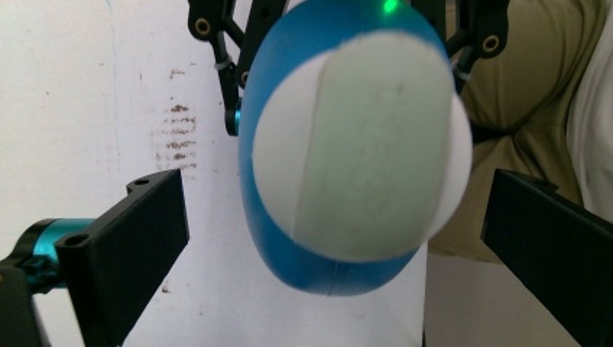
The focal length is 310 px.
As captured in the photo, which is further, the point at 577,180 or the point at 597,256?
the point at 577,180

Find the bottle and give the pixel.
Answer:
(347,145)

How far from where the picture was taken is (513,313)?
0.90m

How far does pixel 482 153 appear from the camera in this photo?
44.5cm

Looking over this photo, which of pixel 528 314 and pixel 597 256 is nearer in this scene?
pixel 597 256

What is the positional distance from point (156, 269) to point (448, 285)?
96.7 cm

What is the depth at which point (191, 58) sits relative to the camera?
0.961ft

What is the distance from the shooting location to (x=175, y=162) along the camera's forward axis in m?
0.30

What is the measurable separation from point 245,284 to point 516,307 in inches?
36.76

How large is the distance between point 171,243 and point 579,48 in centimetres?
48.1

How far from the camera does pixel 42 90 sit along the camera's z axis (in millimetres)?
299

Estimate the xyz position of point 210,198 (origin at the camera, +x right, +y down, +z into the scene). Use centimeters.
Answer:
(-9.3, 2.4, 30.4)

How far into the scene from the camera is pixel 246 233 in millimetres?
306

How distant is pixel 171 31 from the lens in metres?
0.29

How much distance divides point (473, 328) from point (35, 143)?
108.1 centimetres

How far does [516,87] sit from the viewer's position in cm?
40.3

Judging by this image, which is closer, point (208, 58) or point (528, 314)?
point (208, 58)

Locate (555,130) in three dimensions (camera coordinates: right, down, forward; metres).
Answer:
(0.310, -0.053, 0.387)
